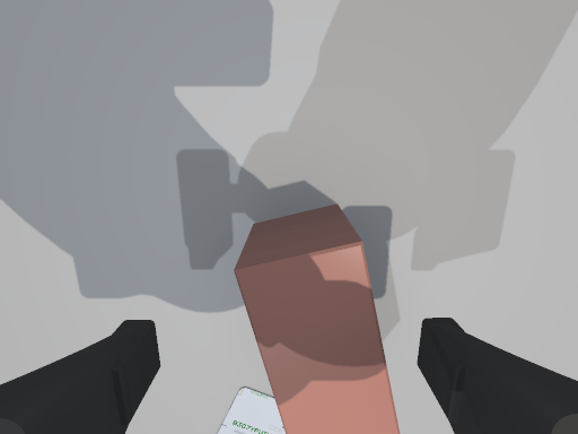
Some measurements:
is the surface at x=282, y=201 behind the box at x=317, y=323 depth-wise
yes
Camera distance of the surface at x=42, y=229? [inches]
5.2 inches or so.
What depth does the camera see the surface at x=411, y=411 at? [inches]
Maybe 6.1 inches.
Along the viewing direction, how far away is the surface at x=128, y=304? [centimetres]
Approximately 14.1 centimetres.
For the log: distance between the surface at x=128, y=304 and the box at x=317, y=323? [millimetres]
Roughly 98 millimetres in a straight line.
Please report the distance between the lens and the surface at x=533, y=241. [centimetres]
That's 13.2 centimetres.
